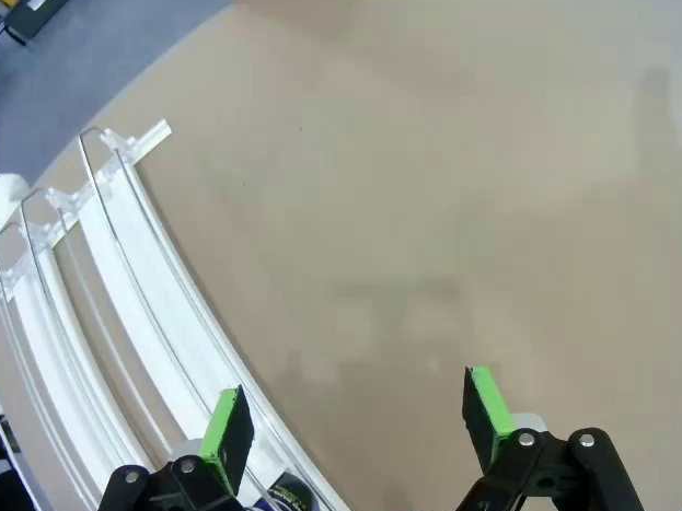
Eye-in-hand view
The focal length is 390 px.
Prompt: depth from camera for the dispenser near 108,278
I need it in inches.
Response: 10.6 inches

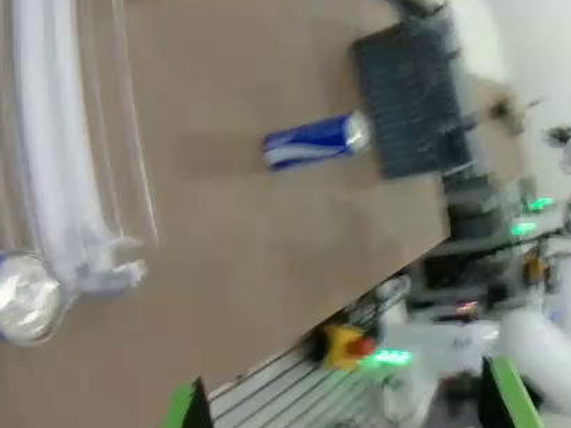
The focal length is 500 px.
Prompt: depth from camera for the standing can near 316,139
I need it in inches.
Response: 23.9 inches

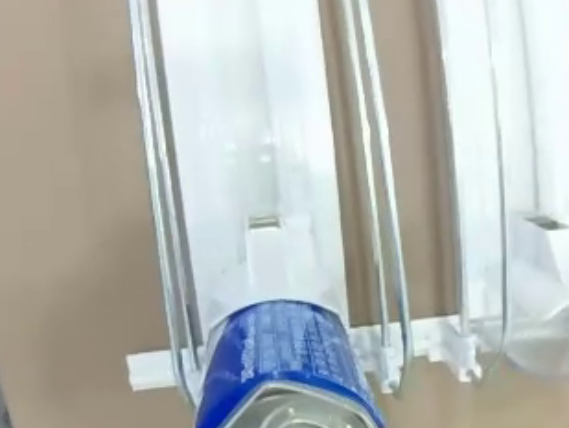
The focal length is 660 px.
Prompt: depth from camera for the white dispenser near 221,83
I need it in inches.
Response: 10.7 inches

